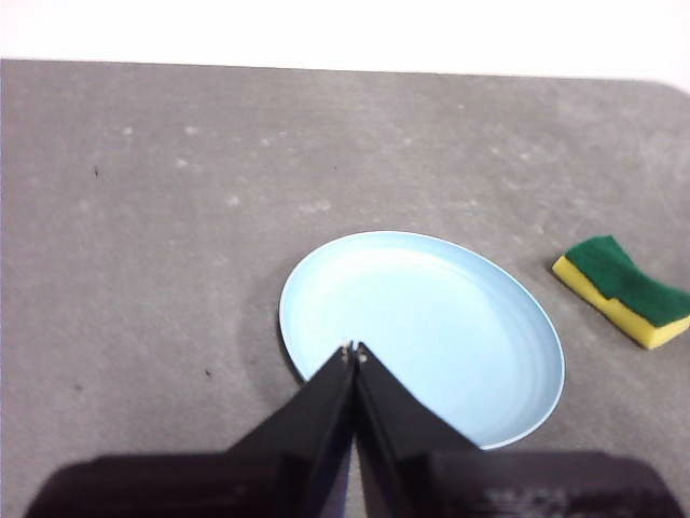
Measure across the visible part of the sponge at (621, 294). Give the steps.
Actual size ≈ 4.7 cm
Edges: (606, 315), (640, 270)
Size in the image = √((640 - 606)² + (315 - 270)²) = 56 px
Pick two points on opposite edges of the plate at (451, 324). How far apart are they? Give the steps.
Actual size ≈ 20.1 cm
Edges: (289, 276), (562, 382)
Size in the image = √((562 - 289)² + (382 - 276)²) = 293 px
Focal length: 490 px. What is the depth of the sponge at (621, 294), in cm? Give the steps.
Distance = focal length · actual size / size in the image = 490 · 4.7 / 56 = 41.1 cm
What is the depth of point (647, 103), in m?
0.915
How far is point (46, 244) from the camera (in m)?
0.376
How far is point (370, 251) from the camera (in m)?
0.410
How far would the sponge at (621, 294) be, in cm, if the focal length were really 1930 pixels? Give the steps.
Distance = focal length · actual size / size in the image = 1930 · 4.7 / 56 = 162.0 cm
